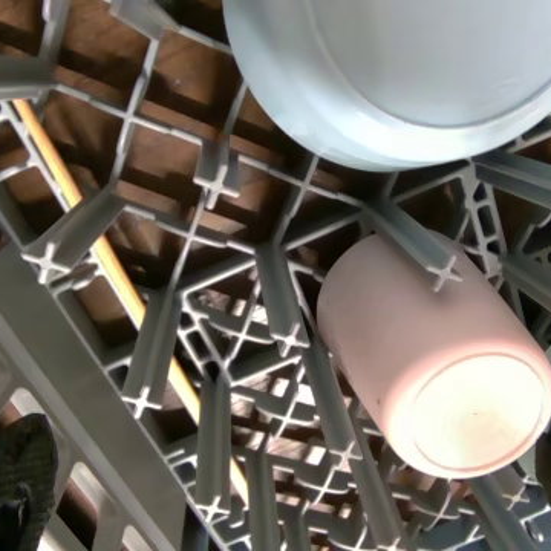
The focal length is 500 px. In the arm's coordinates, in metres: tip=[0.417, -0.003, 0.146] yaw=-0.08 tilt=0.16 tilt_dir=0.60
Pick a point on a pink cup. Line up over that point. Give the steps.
Pink cup: at (441, 360)
Where the gripper would land: (254, 258)
Gap right in the picture ≈ 0.052 m
Gap up in the picture ≈ -0.010 m
Picture right, in the arm's axes = (cos(yaw), sin(yaw)) = (cos(-0.08), sin(-0.08)) = (0.997, -0.080)
Picture up, in the arm's axes = (-sin(yaw), cos(yaw)) = (0.080, 0.997)
Move = gap right * picture right + gap up * picture up = 0.052 * (0.997, -0.080) + (-0.010) * (0.080, 0.997) = (0.051, -0.014) m
Goal = tip + move = (0.417, -0.003) + (0.051, -0.014) = (0.468, -0.017) m
Distance to move = sqrt(0.051^2 + (-0.014)^2) = 0.053 m
Already lined up (within 0.02 m)? 0.053 >= 0.02, so no
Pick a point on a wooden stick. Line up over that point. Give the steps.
Wooden stick: at (129, 297)
Where the gripper would land: (254, 258)
Gap right in the picture ≈ -0.057 m
Gap up in the picture ≈ -0.020 m
Picture right, in the arm's axes = (cos(yaw), sin(yaw)) = (cos(-0.08), sin(-0.08)) = (0.997, -0.080)
Picture up, in the arm's axes = (-sin(yaw), cos(yaw)) = (0.080, 0.997)
Move = gap right * picture right + gap up * picture up = -0.057 * (0.997, -0.080) + (-0.020) * (0.080, 0.997) = (-0.058, -0.015) m
Goal = tip + move = (0.417, -0.003) + (-0.058, -0.015) = (0.359, -0.018) m
Distance to move = sqrt((-0.058)^2 + (-0.015)^2) = 0.060 m
Already lined up (within 0.02 m)? 0.060 >= 0.02, so no
